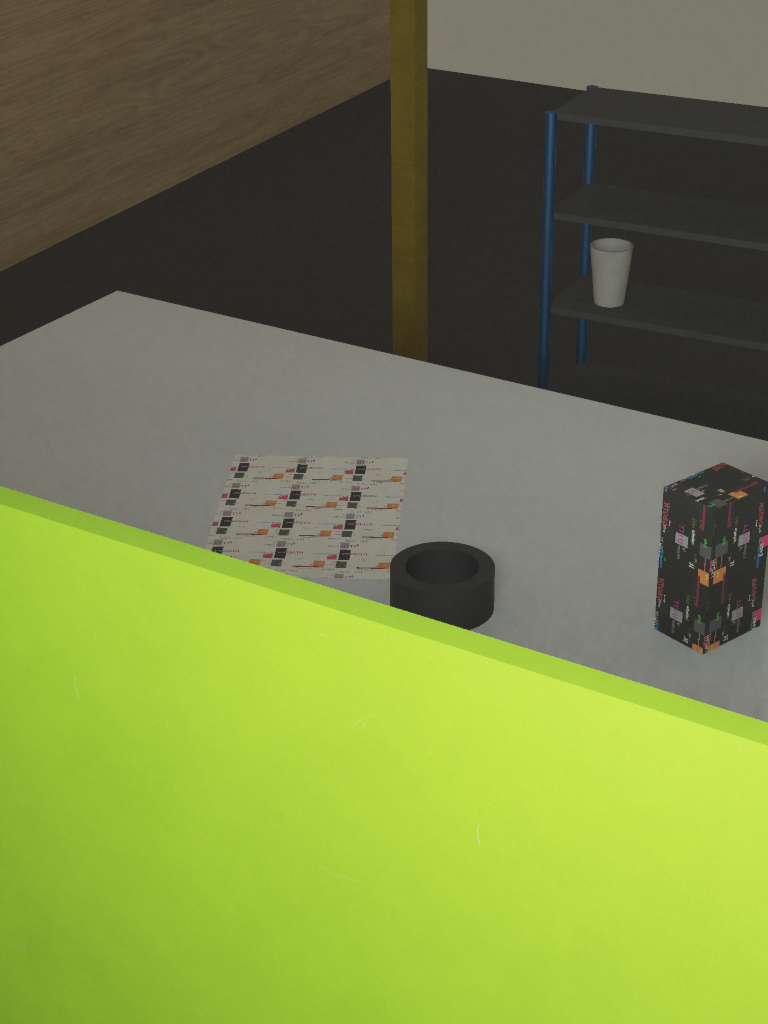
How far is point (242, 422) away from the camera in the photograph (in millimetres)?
2331

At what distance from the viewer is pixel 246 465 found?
2.220 meters

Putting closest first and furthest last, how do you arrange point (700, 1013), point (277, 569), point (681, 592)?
point (700, 1013), point (681, 592), point (277, 569)

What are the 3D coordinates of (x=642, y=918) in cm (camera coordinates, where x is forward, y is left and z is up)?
(105.5, -14.7, -23.2)

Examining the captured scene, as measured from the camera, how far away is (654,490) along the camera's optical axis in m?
2.151

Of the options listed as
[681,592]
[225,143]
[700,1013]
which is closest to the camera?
[700,1013]

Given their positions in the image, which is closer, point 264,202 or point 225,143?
point 264,202

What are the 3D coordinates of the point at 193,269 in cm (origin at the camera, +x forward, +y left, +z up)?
(488.9, 50.3, 64.0)

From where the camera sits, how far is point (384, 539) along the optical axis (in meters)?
2.050

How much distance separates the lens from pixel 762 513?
1.808 m

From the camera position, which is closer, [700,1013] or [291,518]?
[700,1013]

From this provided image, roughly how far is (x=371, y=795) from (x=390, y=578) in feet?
2.513

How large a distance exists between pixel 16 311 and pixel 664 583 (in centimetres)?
308.8

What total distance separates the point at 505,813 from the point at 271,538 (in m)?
1.004

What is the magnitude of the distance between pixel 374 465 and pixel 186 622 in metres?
1.067

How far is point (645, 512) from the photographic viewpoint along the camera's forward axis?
210.2 centimetres

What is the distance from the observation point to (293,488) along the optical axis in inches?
85.19

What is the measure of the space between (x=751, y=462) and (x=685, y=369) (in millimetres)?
2078

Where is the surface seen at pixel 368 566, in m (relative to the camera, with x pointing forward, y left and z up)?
(1.995, 0.017, -0.059)

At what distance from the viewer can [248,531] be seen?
207.0 centimetres

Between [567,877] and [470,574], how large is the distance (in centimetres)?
86.5

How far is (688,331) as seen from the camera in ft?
10.115

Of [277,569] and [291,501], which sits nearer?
[277,569]
